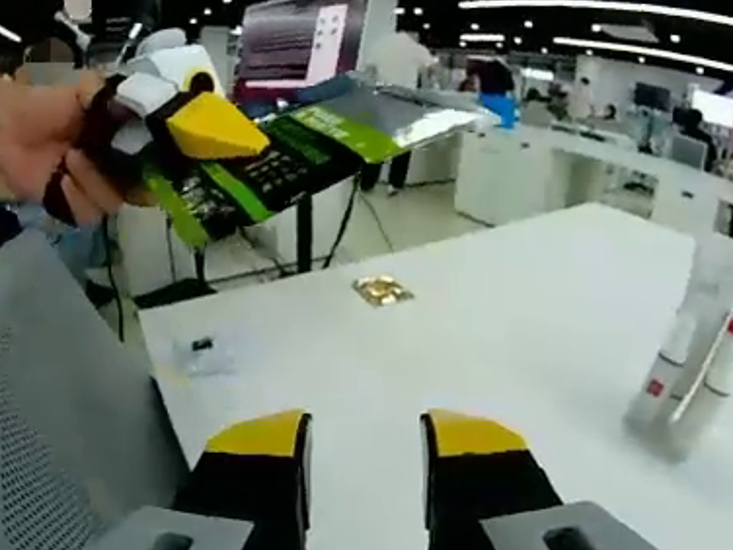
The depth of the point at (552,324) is 19.0 inches.
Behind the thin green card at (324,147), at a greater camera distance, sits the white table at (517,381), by 8.8 inches.
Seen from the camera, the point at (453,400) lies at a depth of 14.3 inches.
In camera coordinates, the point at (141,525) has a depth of 2.2 inches.
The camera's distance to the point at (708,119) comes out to 128.5 inches.
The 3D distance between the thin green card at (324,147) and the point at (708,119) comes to 208.2 inches.
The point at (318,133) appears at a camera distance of 7.0 inches.
